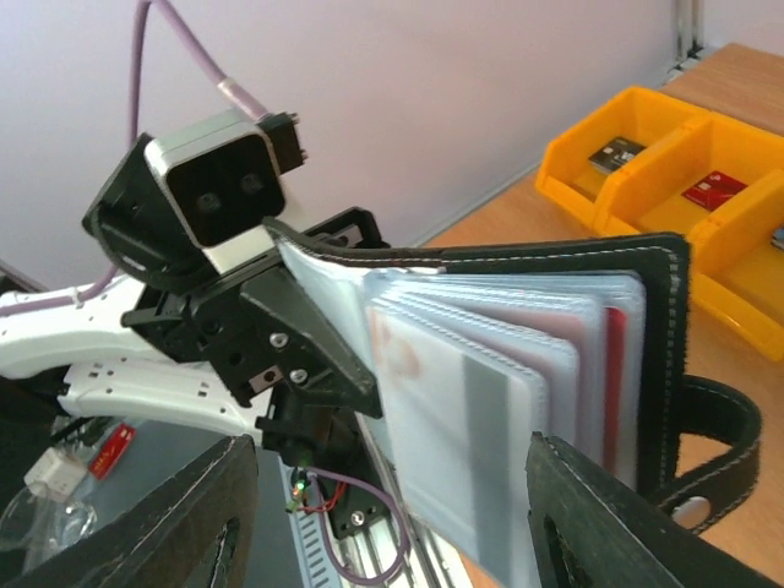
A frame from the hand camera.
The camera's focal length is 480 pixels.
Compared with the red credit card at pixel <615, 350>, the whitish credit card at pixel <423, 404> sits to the left in the photo.
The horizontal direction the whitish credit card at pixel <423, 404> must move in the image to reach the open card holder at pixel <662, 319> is right.
